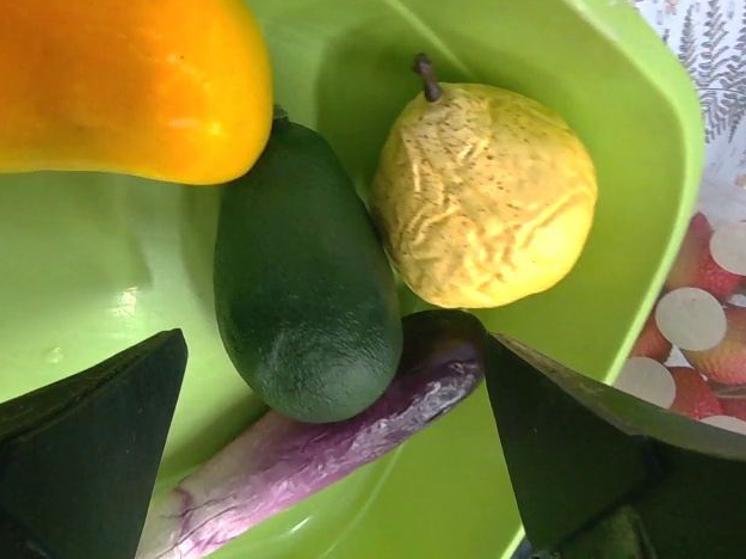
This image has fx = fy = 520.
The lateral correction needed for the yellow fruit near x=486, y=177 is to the right.
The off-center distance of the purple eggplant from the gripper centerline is 16 mm to the left.
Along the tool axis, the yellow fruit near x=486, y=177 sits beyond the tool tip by 27 mm.
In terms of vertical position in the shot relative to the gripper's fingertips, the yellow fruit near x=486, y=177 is further up.
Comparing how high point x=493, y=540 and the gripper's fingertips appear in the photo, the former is lower.
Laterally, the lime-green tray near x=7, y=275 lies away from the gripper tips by 91 mm to the left.
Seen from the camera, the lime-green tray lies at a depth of 143 mm.
